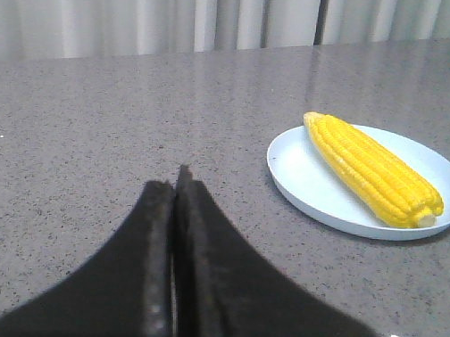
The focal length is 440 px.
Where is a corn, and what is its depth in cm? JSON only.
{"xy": [401, 198], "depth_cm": 36.8}
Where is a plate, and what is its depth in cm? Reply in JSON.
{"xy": [305, 180], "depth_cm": 43.8}
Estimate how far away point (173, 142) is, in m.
0.513
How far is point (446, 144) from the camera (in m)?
0.512
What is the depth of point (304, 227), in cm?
38.0
